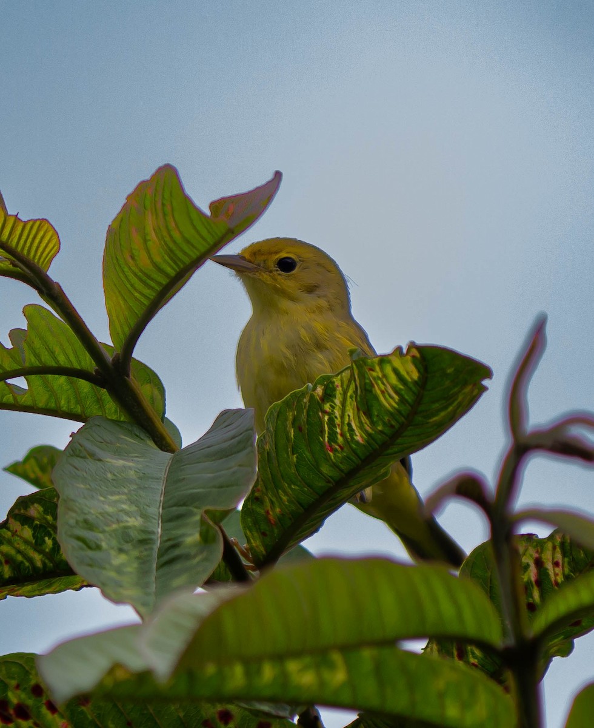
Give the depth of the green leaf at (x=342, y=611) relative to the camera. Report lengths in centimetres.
33.0
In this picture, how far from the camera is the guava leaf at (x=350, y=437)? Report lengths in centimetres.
40.8
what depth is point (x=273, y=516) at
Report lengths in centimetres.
42.1
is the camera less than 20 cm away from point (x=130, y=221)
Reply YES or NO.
NO.
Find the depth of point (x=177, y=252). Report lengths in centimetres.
41.6
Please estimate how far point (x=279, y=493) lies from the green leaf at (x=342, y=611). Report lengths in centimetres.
9.4
